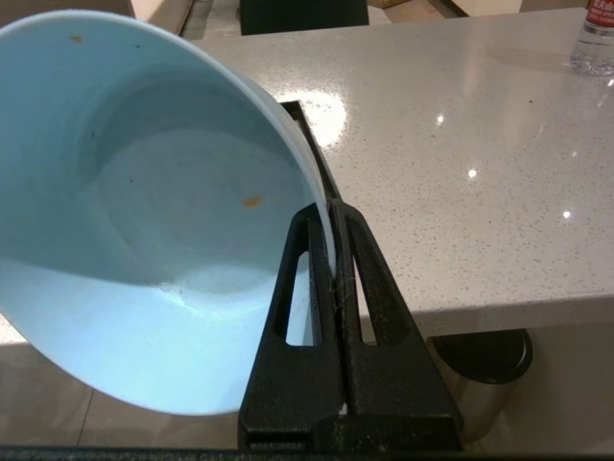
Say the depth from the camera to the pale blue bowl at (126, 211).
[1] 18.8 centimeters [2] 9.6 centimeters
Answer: 1
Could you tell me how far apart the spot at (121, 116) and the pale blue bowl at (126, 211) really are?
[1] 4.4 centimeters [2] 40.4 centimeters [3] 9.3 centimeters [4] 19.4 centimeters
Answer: 1
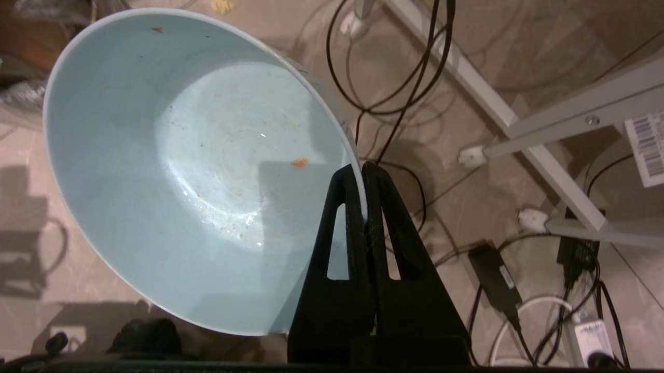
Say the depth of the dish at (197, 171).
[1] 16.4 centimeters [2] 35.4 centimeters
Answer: 1
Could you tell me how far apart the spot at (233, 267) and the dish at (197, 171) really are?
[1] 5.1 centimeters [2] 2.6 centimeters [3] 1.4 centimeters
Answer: 1
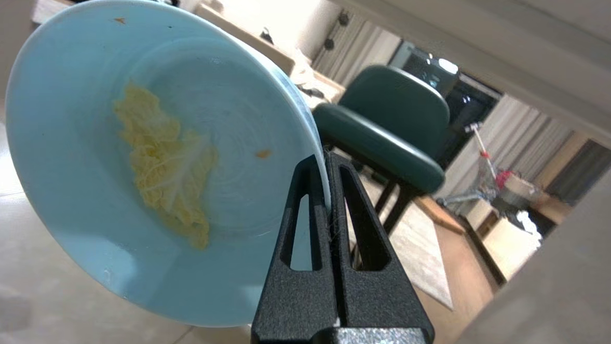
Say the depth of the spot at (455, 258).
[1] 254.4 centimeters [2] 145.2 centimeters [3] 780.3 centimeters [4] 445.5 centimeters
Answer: 1
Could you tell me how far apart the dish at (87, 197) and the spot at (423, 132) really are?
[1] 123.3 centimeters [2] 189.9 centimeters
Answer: 1
